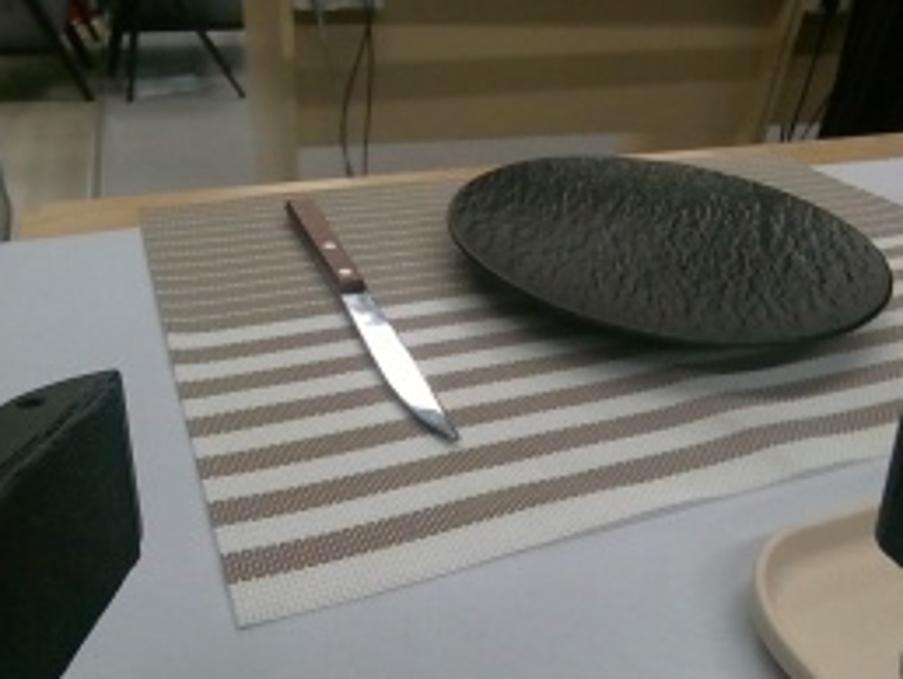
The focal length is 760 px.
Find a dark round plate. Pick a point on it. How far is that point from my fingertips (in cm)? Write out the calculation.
Where the fingertips would meet: at (494, 398), depth ≈ 11.2 cm
Dark round plate: at (677, 253), depth ≈ 38.5 cm
Ahead = object depth - fingertip depth = 38.5 - 11.2 = 27.3 cm
Right of the fingertips ≈ 11.7 cm
Down from the fingertips ≈ -6.9 cm
Total distance = √(ahead² + right² + down²) = √(27.3² + 11.7² + (-6.9)²) = 30.5 cm
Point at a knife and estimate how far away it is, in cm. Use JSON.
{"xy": [407, 383], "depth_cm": 28.8}
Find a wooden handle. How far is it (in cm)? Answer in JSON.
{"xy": [309, 225], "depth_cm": 38.5}
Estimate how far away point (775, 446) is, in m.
0.273
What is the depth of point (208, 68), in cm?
320.1
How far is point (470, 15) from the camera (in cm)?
154.0
